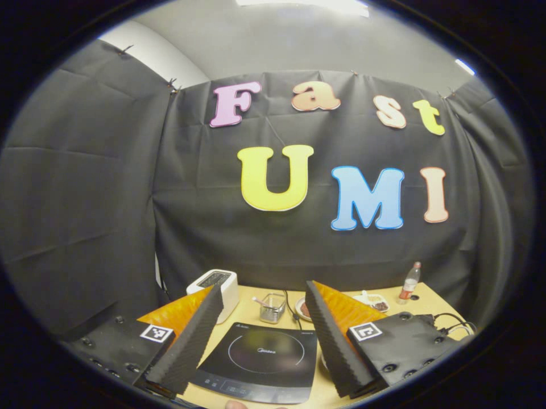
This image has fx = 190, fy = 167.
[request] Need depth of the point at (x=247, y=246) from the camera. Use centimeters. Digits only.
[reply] 88.4
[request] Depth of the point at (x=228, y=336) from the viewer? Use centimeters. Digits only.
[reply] 43.5
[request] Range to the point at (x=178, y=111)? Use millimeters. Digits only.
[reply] 973
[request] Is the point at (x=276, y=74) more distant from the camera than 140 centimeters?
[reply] No
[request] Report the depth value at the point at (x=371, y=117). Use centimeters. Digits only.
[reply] 79.0
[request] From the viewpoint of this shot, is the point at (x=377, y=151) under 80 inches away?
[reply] Yes
